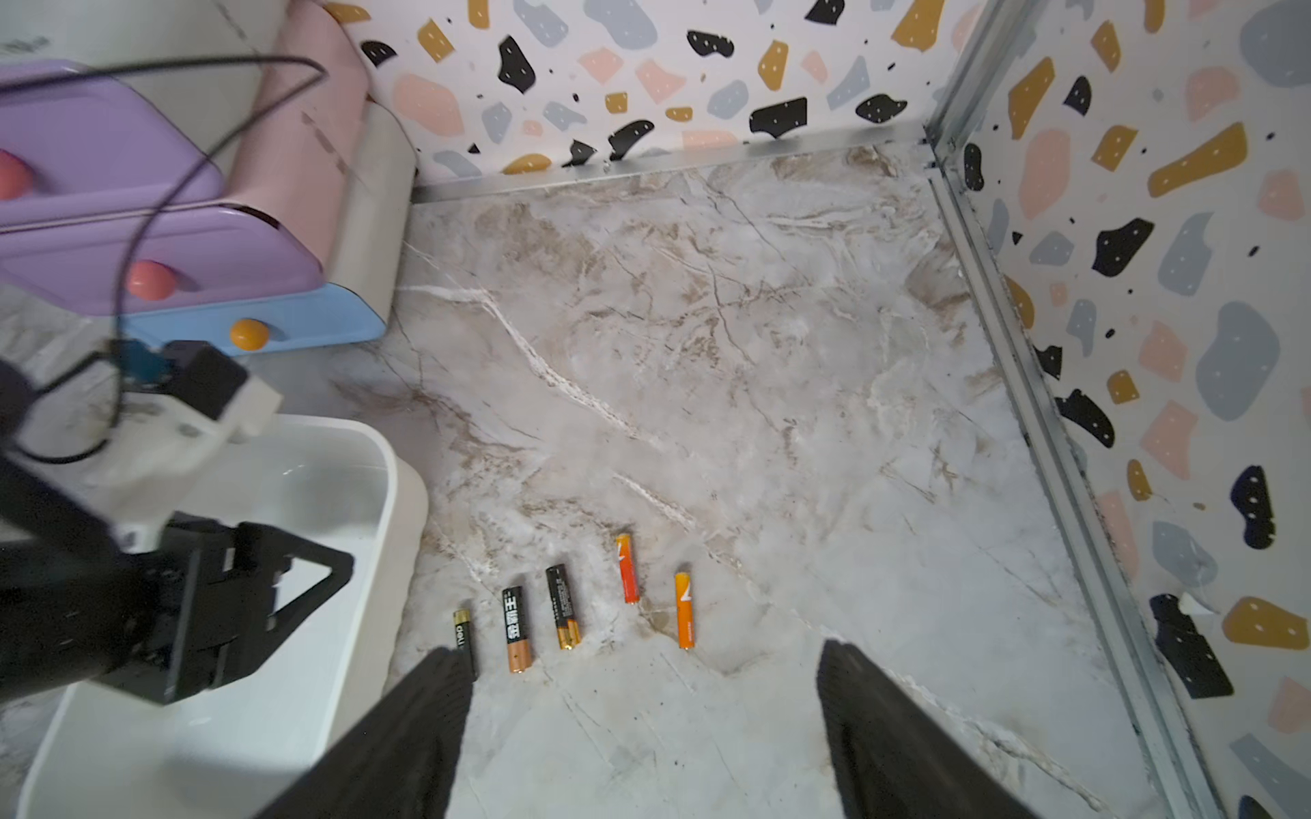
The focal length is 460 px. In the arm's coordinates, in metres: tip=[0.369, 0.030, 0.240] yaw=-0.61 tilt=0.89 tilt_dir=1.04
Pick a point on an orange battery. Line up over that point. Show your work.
Orange battery: at (680, 578)
Spot straight below the gripper: (681, 642)
Gap right in the picture ~ 0.001 m
Gap up in the picture ~ 0.037 m
Picture right, in the arm's axes = (cos(yaw), sin(yaw)) = (cos(-0.61), sin(-0.61)) = (0.820, -0.573)
Picture up, in the arm's axes = (-sin(yaw), cos(yaw)) = (0.573, 0.820)
Move = gap right * picture right + gap up * picture up = 0.001 * (0.820, -0.573) + 0.037 * (0.573, 0.820) = (0.022, 0.030) m
Goal = tip + move = (0.369, 0.030) + (0.022, 0.030) = (0.391, 0.060) m
Distance to move = sqrt(0.022**2 + 0.030**2) = 0.037 m
Lined up before the move (within 0.02 m)? 0.037 >= 0.02, so no
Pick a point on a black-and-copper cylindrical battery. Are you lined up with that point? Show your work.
Black-and-copper cylindrical battery: at (557, 581)
Spot straight below the gripper: (681, 642)
Gap right in the picture ~ -0.082 m
Gap up in the picture ~ 0.034 m
Picture right, in the arm's axes = (cos(yaw), sin(yaw)) = (cos(-0.61), sin(-0.61)) = (0.820, -0.573)
Picture up, in the arm's axes = (-sin(yaw), cos(yaw)) = (0.573, 0.820)
Move = gap right * picture right + gap up * picture up = -0.082 * (0.820, -0.573) + 0.034 * (0.573, 0.820) = (-0.048, 0.075) m
Goal = tip + move = (0.369, 0.030) + (-0.048, 0.075) = (0.321, 0.105) m
Distance to move = sqrt((-0.048)**2 + 0.075**2) = 0.089 m
Lined up (within 0.02 m)? 0.089 >= 0.02, so no
